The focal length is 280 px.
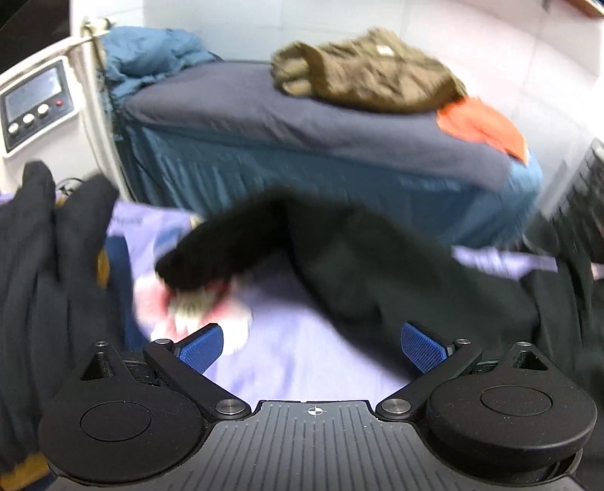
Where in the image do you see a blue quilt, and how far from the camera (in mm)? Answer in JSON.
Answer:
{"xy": [150, 56], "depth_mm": 817}

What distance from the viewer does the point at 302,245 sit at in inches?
10.30

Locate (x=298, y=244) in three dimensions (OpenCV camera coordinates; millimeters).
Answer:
(-16, -13, 263)

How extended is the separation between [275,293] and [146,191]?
3.496 feet

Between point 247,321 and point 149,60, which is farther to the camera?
point 149,60

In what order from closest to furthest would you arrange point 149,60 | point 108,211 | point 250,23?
point 108,211
point 149,60
point 250,23

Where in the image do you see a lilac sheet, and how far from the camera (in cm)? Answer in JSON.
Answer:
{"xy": [302, 355], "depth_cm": 27.8}

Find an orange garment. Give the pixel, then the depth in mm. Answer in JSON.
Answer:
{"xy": [483, 125], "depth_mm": 610}

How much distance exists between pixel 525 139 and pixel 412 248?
1219mm

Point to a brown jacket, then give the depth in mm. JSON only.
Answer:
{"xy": [370, 76], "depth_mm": 690}

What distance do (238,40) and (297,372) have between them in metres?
1.58

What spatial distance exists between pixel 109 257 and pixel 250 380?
0.670 ft

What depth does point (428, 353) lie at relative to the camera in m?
0.11

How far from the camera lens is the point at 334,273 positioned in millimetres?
274

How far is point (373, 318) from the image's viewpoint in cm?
27.3

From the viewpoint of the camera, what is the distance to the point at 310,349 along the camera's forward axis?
0.28 m

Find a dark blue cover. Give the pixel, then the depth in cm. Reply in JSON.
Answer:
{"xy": [302, 125], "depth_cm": 67.5}

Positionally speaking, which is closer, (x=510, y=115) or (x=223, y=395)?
(x=223, y=395)

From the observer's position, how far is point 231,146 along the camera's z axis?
2.581ft

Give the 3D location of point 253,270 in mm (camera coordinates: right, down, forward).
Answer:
(-73, 13, 336)

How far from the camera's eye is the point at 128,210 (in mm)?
381

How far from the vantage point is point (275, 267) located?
344 mm
